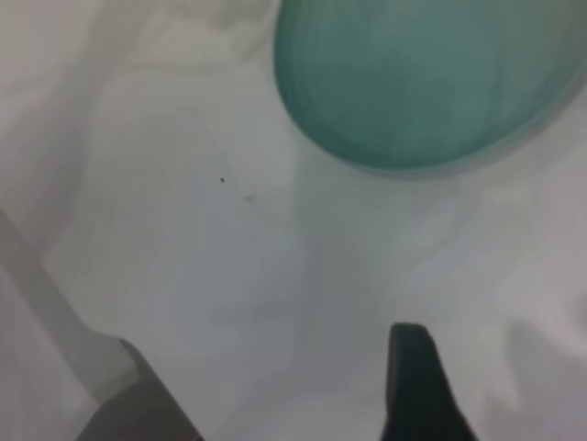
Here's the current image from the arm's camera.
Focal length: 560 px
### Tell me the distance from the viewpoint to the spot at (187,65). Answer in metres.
It's roughly 0.439 metres from the lens.

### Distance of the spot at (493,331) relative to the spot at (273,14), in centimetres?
26.6 centimetres

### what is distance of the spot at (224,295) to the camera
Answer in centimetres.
Estimated at 38.0 centimetres.

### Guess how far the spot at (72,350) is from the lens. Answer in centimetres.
Around 43.5 centimetres.

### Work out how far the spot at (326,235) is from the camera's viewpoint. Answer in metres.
Maybe 0.353 metres.

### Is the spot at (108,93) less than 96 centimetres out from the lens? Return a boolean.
True

